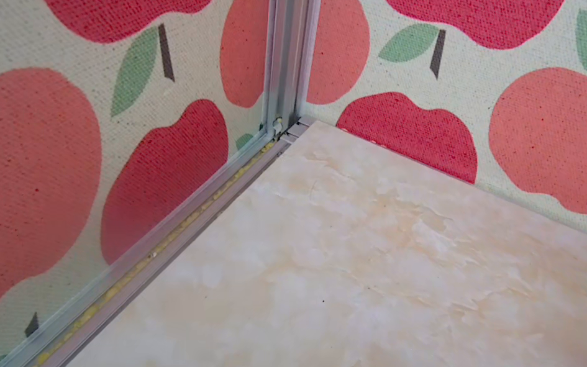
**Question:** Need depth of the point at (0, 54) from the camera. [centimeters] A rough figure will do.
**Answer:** The depth is 24 centimeters.

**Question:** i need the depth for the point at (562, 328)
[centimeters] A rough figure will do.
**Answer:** The camera is 32 centimeters from the point at (562, 328).

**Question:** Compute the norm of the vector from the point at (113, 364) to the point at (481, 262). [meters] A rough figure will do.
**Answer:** Estimated: 0.31 meters.

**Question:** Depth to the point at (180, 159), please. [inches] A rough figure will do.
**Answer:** It's roughly 16 inches from the lens.

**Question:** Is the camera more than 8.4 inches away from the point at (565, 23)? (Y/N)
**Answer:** Y

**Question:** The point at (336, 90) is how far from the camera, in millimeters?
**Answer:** 530 millimeters from the camera.

